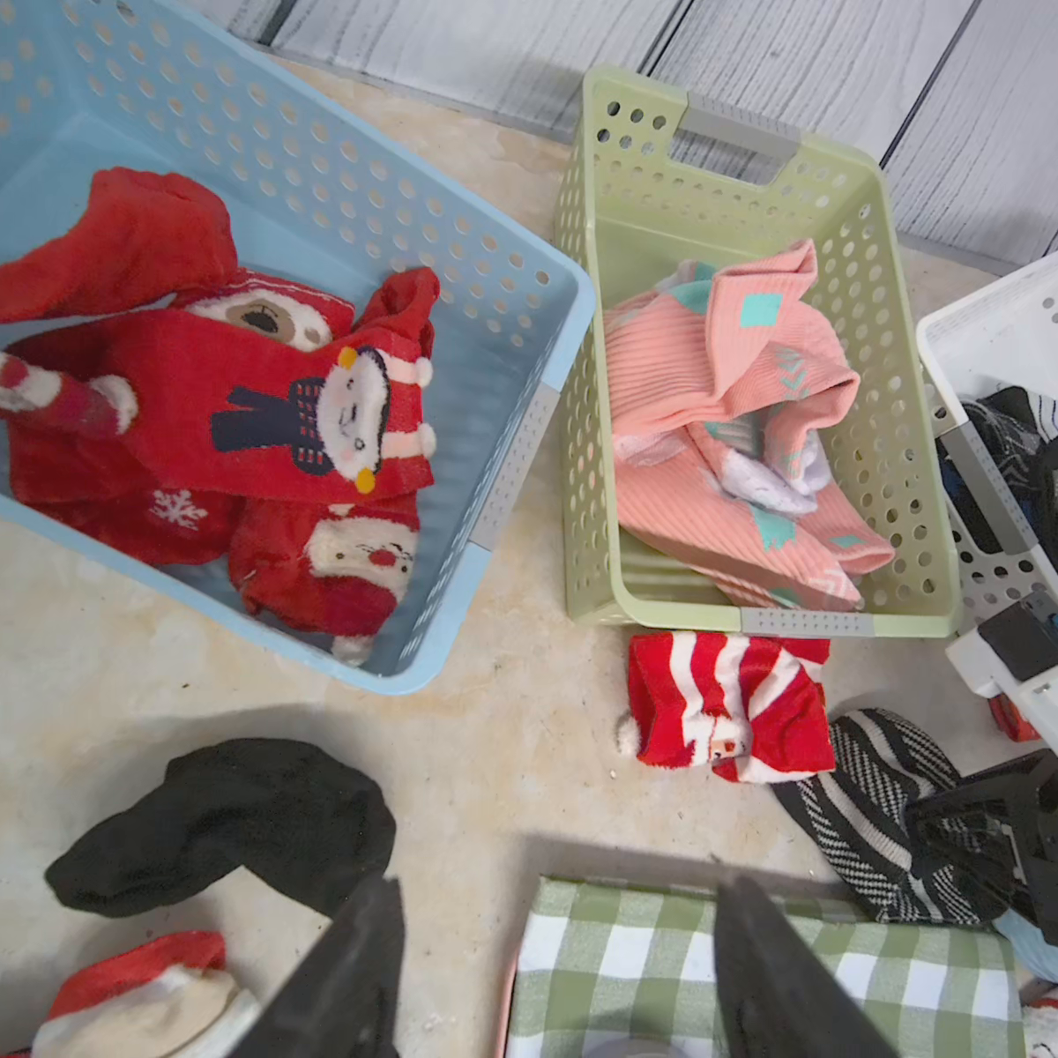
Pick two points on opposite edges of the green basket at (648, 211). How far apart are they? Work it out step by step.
Real span ≈ 29.0 cm
Opposite edges: (749, 115), (764, 634)
Apparent span = √((764 - 749)² + (634 - 115)²) = 519 px
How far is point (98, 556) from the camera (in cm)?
19.8
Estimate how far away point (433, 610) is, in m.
0.24
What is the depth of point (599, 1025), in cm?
28.1
